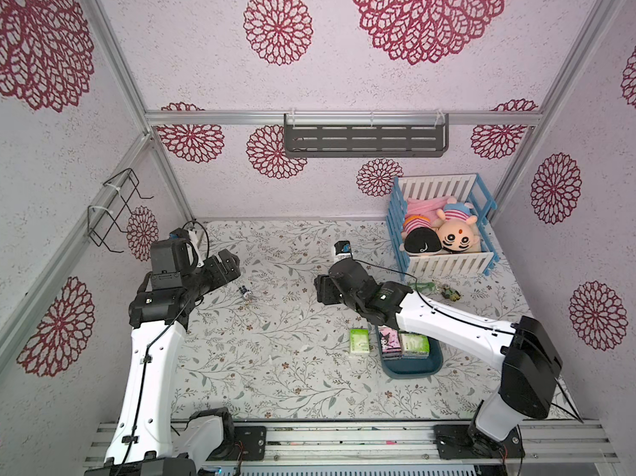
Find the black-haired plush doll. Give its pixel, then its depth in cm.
(421, 239), 101.6 cm
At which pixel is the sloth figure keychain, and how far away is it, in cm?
(452, 294), 100.9 cm
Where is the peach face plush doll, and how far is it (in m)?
(455, 223), 1.042 m
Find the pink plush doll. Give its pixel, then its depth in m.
(423, 211), 1.139 m
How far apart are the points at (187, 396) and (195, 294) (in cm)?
40.0
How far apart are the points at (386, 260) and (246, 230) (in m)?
0.54
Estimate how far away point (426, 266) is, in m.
1.03
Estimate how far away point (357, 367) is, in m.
0.88
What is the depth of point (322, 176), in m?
1.14
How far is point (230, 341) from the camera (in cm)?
92.3
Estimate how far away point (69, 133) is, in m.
0.69
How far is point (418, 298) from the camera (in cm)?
56.5
